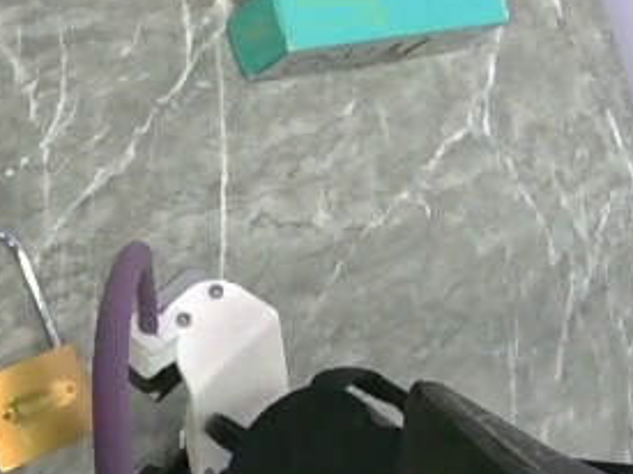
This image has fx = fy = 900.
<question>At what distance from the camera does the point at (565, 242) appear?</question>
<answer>68.4 centimeters</answer>
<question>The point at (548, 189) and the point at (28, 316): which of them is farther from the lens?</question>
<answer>the point at (548, 189)</answer>
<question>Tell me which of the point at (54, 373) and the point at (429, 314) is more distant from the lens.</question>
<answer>the point at (429, 314)</answer>
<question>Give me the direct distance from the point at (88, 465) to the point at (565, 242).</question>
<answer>39.9 centimeters</answer>
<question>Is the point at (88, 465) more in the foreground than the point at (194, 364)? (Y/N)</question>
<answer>N</answer>
